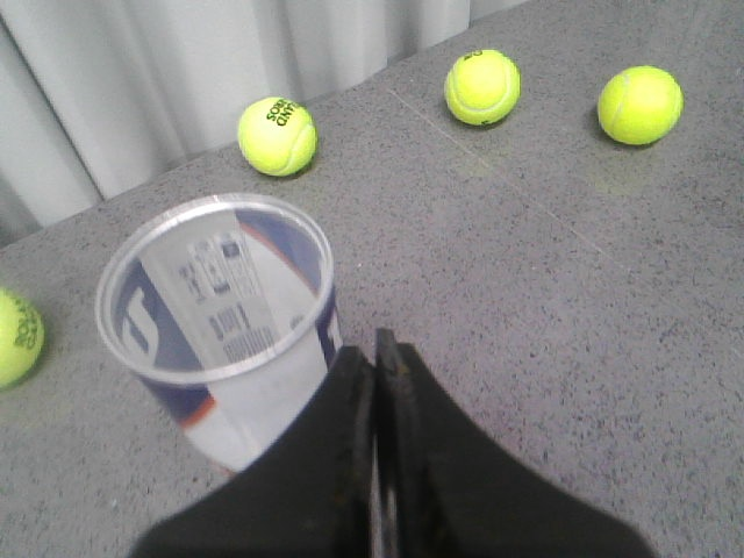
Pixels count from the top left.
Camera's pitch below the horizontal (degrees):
55
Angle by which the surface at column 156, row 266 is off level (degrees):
83
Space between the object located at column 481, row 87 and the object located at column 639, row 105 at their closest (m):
0.067
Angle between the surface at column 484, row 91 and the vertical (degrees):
37
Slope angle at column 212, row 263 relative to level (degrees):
83
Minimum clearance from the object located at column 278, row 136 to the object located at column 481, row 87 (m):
0.126
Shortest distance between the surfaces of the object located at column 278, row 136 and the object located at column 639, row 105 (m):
0.246
